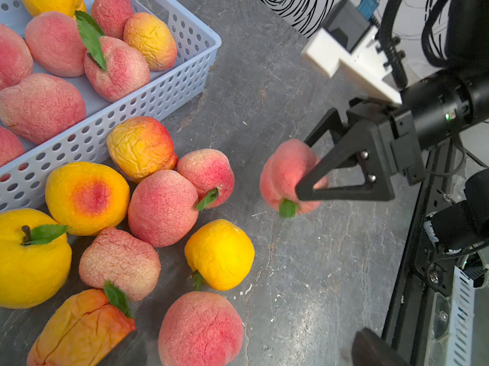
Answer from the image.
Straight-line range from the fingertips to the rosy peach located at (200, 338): 12.5 cm.
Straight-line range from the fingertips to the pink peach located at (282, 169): 16.5 cm.
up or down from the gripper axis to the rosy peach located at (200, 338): Down.
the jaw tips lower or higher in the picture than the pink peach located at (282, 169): Lower.
